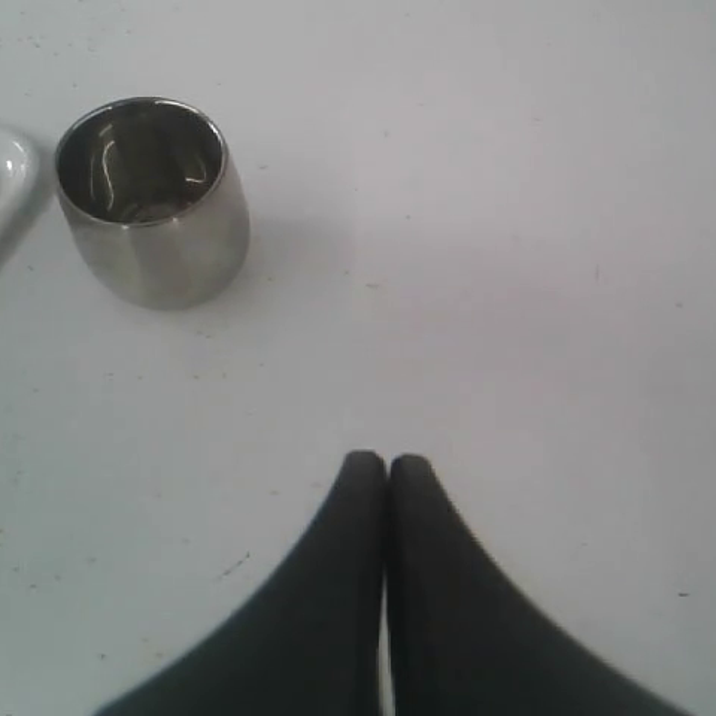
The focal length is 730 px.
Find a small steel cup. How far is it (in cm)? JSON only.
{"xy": [149, 182], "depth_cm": 38.5}
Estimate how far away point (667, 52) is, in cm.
50.9
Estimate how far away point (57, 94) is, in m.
0.465
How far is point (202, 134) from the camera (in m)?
0.349
